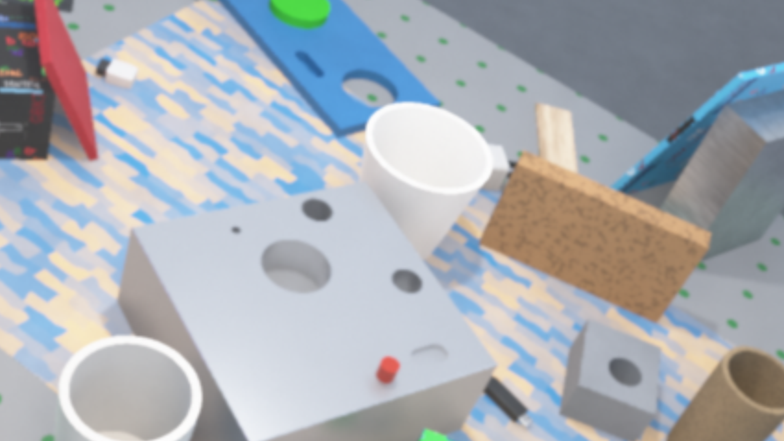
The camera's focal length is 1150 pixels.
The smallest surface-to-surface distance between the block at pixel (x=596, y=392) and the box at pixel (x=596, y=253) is 59 mm.
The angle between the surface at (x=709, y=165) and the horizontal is 90°.
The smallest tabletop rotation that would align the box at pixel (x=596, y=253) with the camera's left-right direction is 18°.
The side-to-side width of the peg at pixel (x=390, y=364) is 12 mm.
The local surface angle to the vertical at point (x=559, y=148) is 90°.
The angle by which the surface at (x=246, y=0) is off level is 1°.
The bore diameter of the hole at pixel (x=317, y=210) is 21 mm.
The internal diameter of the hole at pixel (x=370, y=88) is 49 mm.
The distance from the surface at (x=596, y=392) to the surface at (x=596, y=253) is 127 mm.
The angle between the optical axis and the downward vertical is 49°.
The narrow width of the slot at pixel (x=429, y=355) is 13 mm.
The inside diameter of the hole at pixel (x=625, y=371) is 24 mm.
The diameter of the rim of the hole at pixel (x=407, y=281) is 21 mm.
